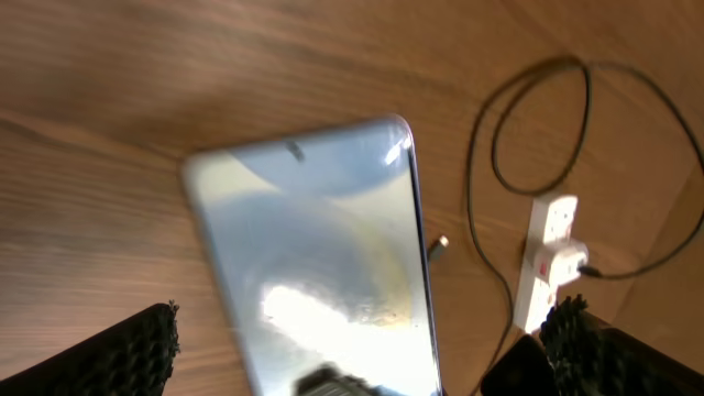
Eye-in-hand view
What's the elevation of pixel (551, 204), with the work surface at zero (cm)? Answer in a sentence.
It's 2.3 cm up.
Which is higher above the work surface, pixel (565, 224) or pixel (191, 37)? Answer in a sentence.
Pixel (565, 224) is higher.
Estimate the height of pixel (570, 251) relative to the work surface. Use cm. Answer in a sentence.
It's 5.2 cm up.
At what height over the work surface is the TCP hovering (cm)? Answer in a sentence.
I'd estimate 20.2 cm.
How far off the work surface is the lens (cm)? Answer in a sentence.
It's 27.0 cm up.
